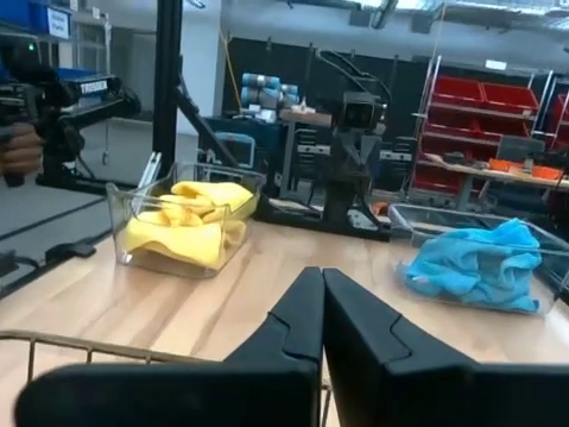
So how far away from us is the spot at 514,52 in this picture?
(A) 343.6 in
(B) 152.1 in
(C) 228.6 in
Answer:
(B) 152.1 in
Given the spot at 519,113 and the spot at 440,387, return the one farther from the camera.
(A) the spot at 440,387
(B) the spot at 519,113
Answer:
(B) the spot at 519,113
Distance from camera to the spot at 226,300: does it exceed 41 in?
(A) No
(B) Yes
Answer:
(A) No
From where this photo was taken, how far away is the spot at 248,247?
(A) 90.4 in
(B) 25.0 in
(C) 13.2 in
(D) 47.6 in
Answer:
(B) 25.0 in
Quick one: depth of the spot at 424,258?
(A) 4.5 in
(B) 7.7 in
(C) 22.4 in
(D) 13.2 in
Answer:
(C) 22.4 in
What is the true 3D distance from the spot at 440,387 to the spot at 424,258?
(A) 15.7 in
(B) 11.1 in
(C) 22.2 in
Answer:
(C) 22.2 in
